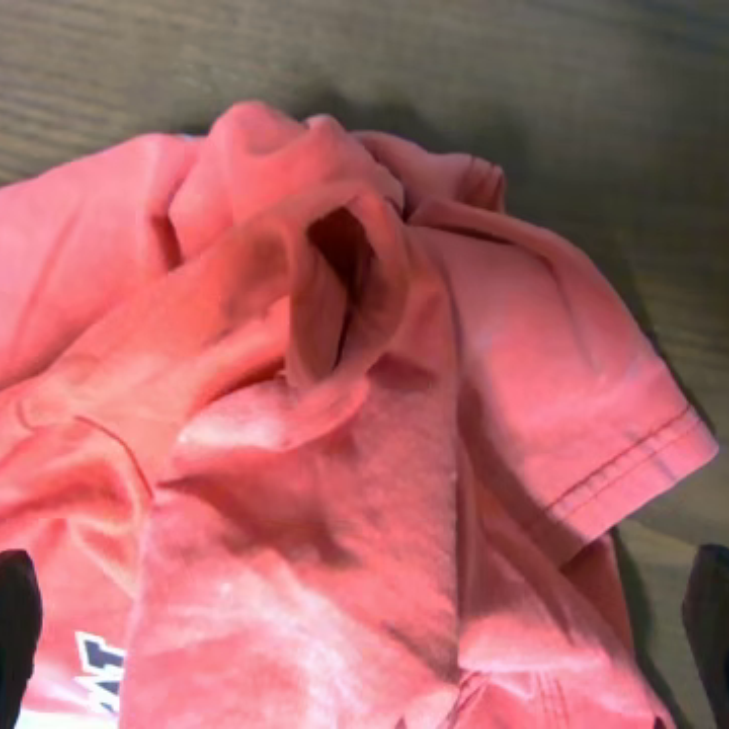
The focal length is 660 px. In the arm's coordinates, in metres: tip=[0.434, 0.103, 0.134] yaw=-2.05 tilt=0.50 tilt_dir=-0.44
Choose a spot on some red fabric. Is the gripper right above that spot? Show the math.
Red fabric: at (211, 365)
Going straight down, the gripper lands at: (362, 524)
Error right in the picture ≈ -0.043 m
Error up in the picture ≈ 0.040 m
Picture right, in the arm's axes = (cos(yaw), sin(yaw)) = (cos(-2.05), sin(-2.05)) = (-0.461, -0.887)
Picture up, in the arm's axes = (-sin(yaw), cos(yaw)) = (0.887, -0.461)
Move = error right × picture right + error up × picture up = -0.043 × (-0.461, -0.887) + 0.040 × (0.887, -0.461) = (0.055, 0.020) m
New position = tip + move = (0.434, 0.103) + (0.055, 0.020) = (0.489, 0.123) m
Length of the move = √(0.055² + 0.020²) = 0.059 m
Lined up (within 0.02 m)? 0.059 ≥ 0.02, so no
